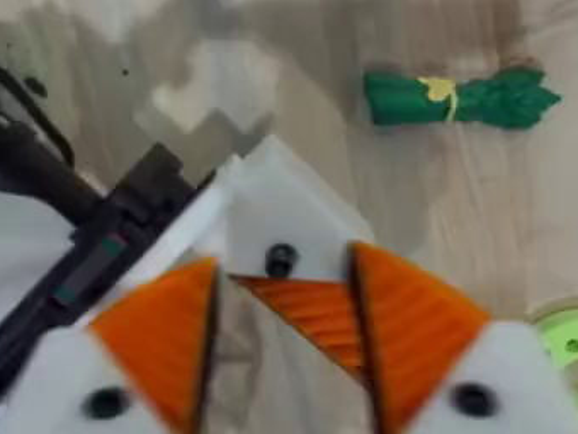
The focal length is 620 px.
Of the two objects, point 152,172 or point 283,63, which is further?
point 283,63

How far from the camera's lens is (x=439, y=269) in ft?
1.286

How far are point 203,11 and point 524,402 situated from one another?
290 millimetres

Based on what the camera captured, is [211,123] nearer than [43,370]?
No

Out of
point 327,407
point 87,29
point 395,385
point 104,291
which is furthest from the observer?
point 327,407

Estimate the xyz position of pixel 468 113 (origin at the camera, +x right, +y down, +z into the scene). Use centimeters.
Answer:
(9.8, -5.7, 34.5)

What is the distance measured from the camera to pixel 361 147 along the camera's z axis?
1.217 feet

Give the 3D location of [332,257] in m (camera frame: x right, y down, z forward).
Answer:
(0.013, 0.013, 0.193)

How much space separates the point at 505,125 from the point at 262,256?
0.221 metres

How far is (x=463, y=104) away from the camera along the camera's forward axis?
1.122 feet

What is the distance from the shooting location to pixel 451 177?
14.77 inches

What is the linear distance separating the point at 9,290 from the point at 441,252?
273mm

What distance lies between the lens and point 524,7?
1.145 feet

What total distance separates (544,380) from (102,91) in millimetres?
305

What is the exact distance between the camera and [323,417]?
0.423m

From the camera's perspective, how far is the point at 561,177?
37.5 cm

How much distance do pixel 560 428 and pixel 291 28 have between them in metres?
0.282

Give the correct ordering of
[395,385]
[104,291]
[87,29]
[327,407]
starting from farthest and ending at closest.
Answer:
1. [327,407]
2. [87,29]
3. [104,291]
4. [395,385]

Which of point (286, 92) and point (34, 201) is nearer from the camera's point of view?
point (34, 201)

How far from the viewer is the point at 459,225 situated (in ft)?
1.259

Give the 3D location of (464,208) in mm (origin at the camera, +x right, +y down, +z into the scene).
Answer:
(106, -5, 381)

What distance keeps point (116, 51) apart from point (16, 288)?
0.210 meters

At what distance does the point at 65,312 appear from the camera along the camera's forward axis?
0.626ft
